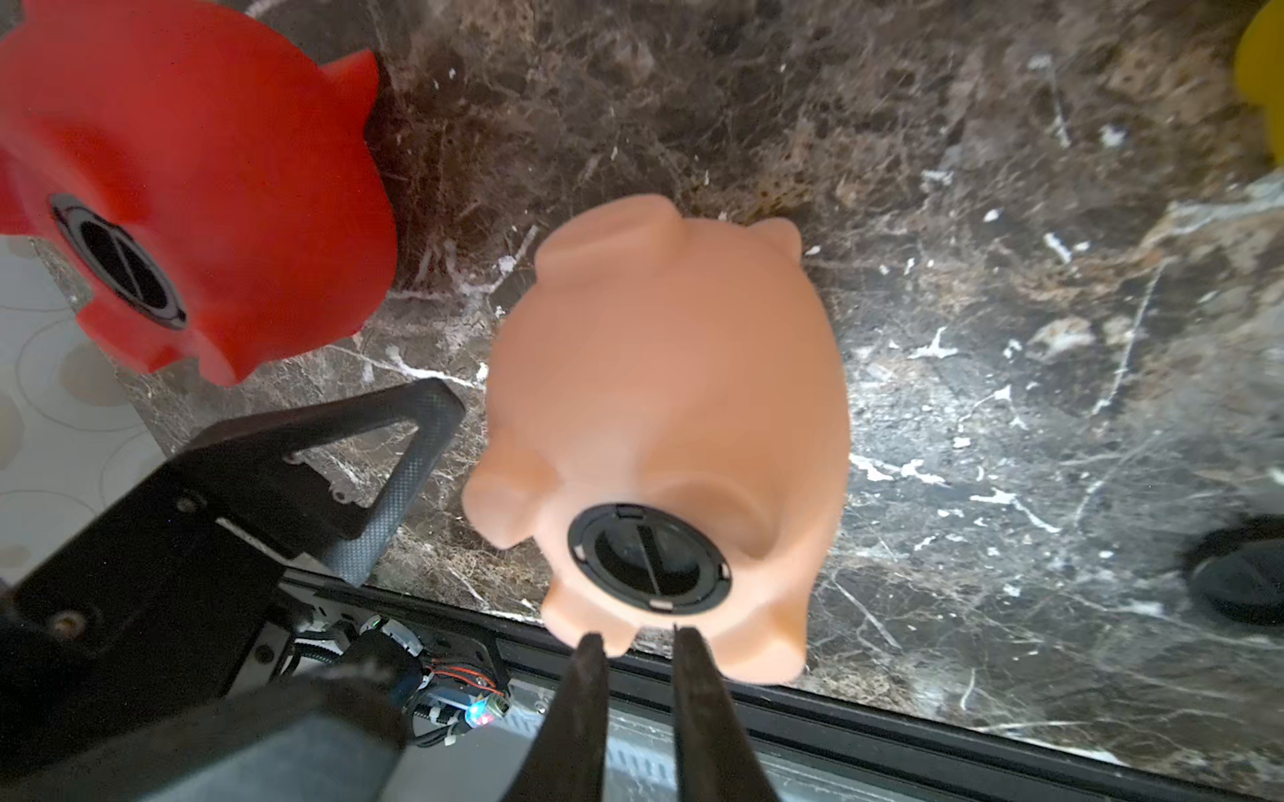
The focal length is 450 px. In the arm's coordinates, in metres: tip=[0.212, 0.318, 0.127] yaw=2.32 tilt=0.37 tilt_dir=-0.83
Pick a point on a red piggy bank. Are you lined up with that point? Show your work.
Red piggy bank: pixel (189, 165)
Where the gripper would land: (676, 571)
Offset right in the picture ≈ -0.150 m
Offset up in the picture ≈ 0.085 m
Picture right, in the arm's axes = (cos(yaw), sin(yaw)) = (cos(2.32), sin(2.32)) = (-0.681, 0.732)
Picture up, in the arm's axes = (-sin(yaw), cos(yaw)) = (-0.732, -0.681)
Move = offset right × picture right + offset up × picture up = -0.150 × (-0.681, 0.732) + 0.085 × (-0.732, -0.681) = (0.040, -0.168) m
Goal = tip + move = (0.212, 0.318) + (0.040, -0.168) = (0.252, 0.150) m
Length of the move = √(0.040² + (-0.168)²) = 0.173 m
Lined up (within 0.02 m)? 0.173 ≥ 0.02, so no
